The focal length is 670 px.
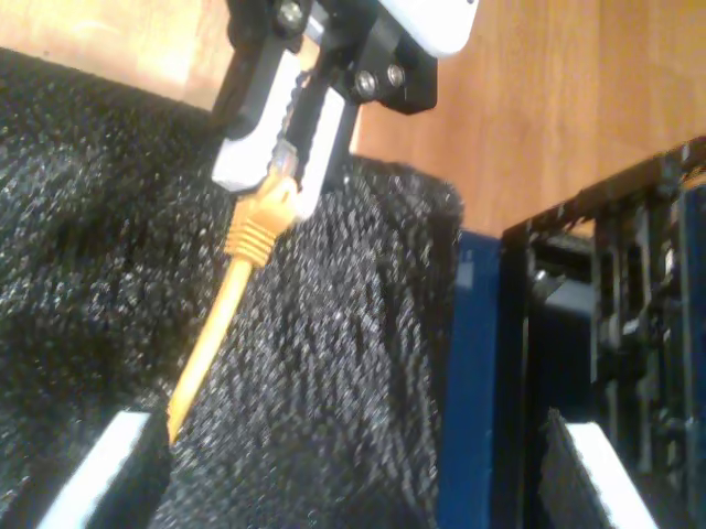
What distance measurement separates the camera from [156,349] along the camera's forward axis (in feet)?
1.544

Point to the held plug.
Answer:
[282,164]

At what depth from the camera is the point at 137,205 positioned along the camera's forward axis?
0.480 meters

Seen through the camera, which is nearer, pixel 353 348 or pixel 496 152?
pixel 353 348

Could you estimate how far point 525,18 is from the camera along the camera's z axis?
6.393 feet

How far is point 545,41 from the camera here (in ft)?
6.449

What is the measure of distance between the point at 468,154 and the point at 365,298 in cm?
128.1

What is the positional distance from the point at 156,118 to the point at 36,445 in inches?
9.42

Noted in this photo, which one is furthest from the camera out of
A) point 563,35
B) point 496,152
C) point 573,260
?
point 563,35

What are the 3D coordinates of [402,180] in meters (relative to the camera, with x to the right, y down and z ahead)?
(0.036, -0.071, 0.583)

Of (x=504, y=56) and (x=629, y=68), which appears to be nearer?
(x=504, y=56)

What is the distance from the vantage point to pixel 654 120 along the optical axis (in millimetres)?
2098

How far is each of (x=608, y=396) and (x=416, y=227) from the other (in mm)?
203

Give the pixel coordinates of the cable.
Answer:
(214,331)

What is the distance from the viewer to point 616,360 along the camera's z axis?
1.625 ft

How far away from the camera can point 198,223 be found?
19.54 inches

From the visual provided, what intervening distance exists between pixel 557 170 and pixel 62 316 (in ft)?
5.375

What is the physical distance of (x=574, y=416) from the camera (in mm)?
633

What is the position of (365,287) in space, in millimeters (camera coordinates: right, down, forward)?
(4, 20, 547)
